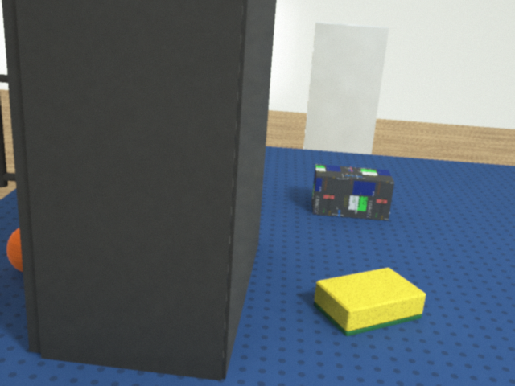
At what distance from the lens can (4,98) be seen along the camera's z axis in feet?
16.648

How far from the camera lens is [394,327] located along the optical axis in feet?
2.251

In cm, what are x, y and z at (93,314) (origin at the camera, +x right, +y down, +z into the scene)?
(-15.9, 11.8, 56.4)

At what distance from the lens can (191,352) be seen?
567 millimetres

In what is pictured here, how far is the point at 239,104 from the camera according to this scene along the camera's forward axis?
482 mm

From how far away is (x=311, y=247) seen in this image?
34.65 inches

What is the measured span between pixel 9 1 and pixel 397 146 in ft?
13.643

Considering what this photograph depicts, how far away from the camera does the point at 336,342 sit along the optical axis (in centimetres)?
65.0

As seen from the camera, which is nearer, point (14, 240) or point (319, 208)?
point (14, 240)

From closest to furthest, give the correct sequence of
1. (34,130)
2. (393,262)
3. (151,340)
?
(34,130) → (151,340) → (393,262)

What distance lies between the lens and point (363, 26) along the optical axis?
8.689ft

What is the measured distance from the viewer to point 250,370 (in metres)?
0.593

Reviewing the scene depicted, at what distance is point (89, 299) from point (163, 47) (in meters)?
0.253

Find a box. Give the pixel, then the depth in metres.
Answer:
(352,192), 0.987 metres

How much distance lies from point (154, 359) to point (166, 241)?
0.130 metres

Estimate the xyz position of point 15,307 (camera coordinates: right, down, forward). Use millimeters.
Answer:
(-280, 133, 672)

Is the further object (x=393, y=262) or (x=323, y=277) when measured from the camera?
(x=393, y=262)

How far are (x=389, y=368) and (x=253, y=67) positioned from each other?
1.121 feet
